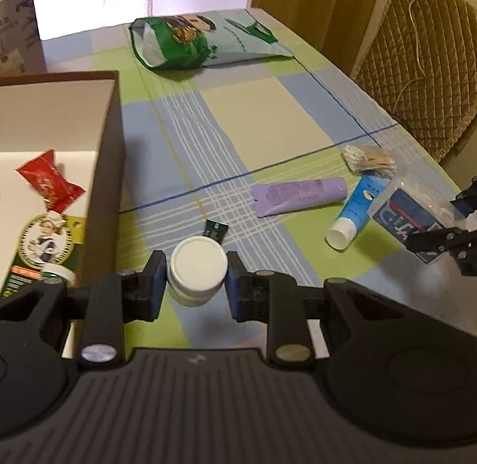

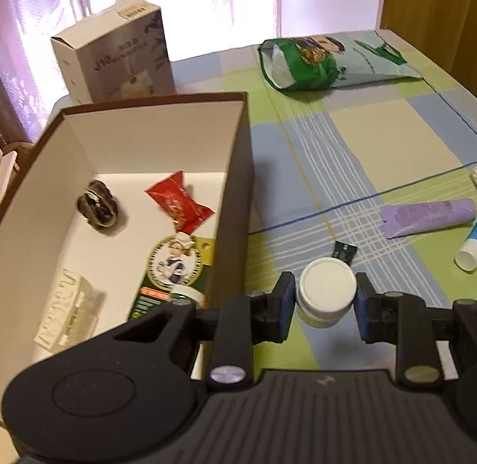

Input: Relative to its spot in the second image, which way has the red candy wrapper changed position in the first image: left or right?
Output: left
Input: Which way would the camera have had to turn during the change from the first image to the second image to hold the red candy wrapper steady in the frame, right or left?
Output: right
